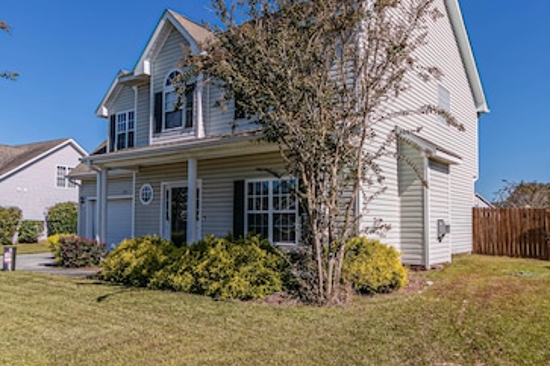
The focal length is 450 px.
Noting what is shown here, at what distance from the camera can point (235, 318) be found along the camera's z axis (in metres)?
6.96

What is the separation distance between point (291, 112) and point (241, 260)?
323 centimetres

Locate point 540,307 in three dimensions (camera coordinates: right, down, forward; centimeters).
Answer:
(413, 195, 702)

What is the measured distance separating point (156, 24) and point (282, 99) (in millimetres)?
9072

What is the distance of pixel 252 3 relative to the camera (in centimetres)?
883

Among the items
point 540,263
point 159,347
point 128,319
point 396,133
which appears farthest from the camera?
point 540,263

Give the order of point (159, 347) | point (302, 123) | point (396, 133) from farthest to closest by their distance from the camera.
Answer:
point (396, 133), point (302, 123), point (159, 347)

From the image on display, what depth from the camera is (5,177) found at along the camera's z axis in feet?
88.8

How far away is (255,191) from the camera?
12841 millimetres

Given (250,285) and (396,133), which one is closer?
(250,285)

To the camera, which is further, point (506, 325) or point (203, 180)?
point (203, 180)

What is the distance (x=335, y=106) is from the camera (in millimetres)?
8401

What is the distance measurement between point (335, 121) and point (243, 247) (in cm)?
333

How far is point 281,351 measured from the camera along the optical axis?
17.2ft

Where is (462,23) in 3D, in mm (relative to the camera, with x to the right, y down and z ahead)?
(6409, -5456, 15565)

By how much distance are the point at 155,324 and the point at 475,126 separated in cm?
1487

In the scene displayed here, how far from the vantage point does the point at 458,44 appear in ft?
52.4

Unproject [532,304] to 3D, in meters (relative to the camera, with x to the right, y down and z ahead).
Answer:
(4.15, 1.97, 7.26)

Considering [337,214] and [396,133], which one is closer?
[337,214]

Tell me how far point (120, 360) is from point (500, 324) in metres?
4.95

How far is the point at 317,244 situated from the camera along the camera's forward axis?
828 cm

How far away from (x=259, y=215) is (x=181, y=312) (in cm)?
554

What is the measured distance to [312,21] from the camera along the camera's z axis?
8452 millimetres
